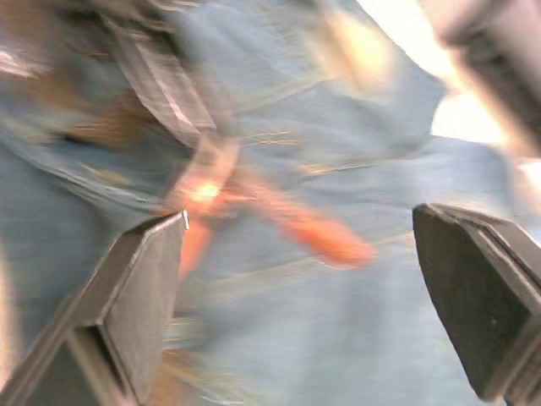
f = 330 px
Query: Say the depth of point (133, 384).
Result: 6.8 centimeters.
Query: Which is at a greater distance from the camera, point (244, 316) or point (502, 381)?
Result: Point (244, 316).
Query: Range to point (234, 96)?
Result: 24.6 centimeters.
Query: From point (234, 96), how far is point (244, 316)?
Result: 15.6 centimeters.
Query: which one closer to camera, point (354, 139) or point (476, 387)?
Result: Point (476, 387).
Query: depth from camera for point (267, 117)
Result: 25.1 centimeters.
Query: Based on this photo, what's the distance between point (267, 117) and point (502, 381)?
Result: 21.6 centimeters.
